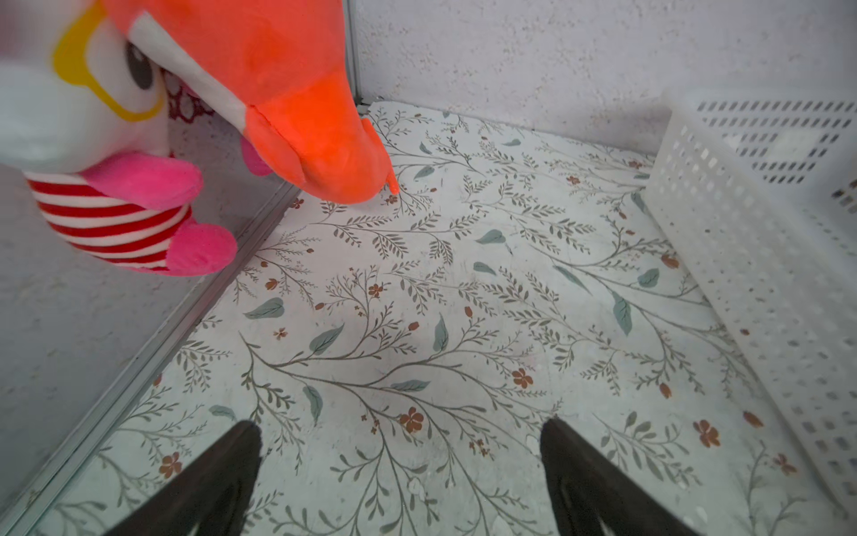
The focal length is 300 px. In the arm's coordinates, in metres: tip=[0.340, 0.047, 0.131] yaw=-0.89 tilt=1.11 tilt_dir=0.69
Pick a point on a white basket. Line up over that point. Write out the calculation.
White basket: at (751, 194)
Going straight down, the gripper lands at: (409, 469)
Offset right in the image ≈ 0.235 m
Offset up in the image ≈ 0.143 m
Image right, in the arm's axes = (cos(yaw), sin(yaw)) = (cos(-0.89), sin(-0.89)) = (0.629, -0.777)
Image up, in the arm's axes = (-sin(yaw), cos(yaw)) = (0.777, 0.629)
Move = offset right * image right + offset up * image up = 0.235 * (0.629, -0.777) + 0.143 * (0.777, 0.629) = (0.259, -0.093) m
Target = tip + move = (0.340, 0.047) + (0.259, -0.093) = (0.599, -0.046) m
Distance to move = sqrt(0.259^2 + (-0.093)^2) = 0.275 m
Lined up before the move (within 0.02 m)? 0.275 >= 0.02, so no
